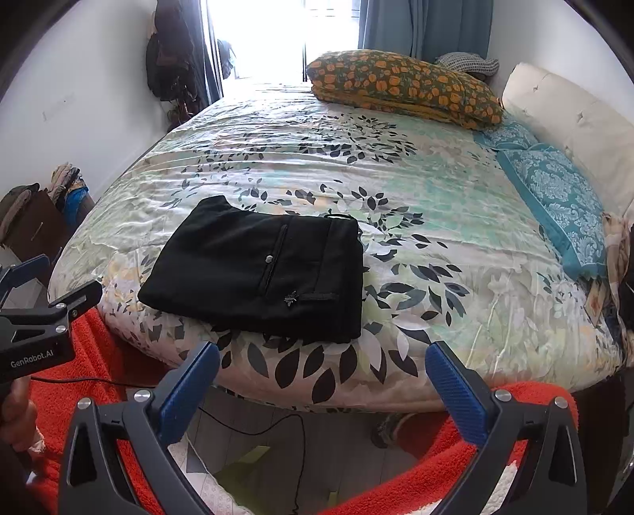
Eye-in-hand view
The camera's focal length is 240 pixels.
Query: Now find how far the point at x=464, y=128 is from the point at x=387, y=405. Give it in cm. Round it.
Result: The distance is about 127cm.
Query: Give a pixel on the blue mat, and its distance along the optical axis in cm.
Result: No blue mat in view, so I can't say.
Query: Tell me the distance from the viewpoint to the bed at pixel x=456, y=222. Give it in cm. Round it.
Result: 49cm.
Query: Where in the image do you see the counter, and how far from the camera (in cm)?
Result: I can't find the counter in this picture.
